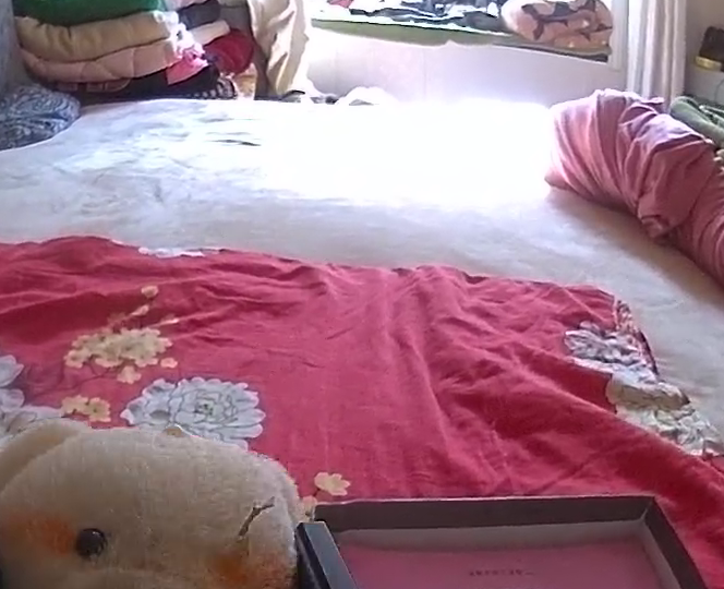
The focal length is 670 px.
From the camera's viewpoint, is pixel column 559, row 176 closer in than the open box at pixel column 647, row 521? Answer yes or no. no
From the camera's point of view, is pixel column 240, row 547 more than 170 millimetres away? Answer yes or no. no
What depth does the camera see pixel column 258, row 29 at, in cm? Its depth is about 251.1 centimetres.
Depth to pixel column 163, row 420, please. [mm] 462 millimetres from the camera.
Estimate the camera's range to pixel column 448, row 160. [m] Close to 1.279 metres.
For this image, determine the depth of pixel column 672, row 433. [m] Looks like 0.511 metres.
